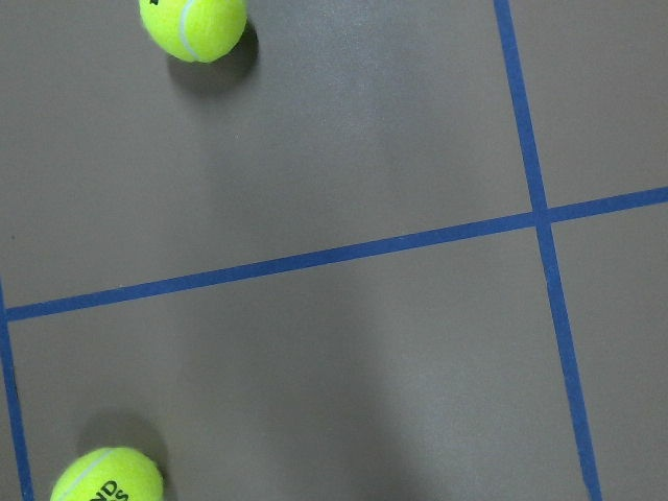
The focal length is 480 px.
<question>Give me the range from the camera to the surface at (81, 206).</question>
<answer>0.36 meters</answer>
<question>Taking depth into account, what's the distance between the surface at (209, 476) and the surface at (84, 222)?</question>
<answer>0.21 meters</answer>
<question>Need depth of the surface at (126, 168) from the camera.</question>
<answer>0.36 meters</answer>
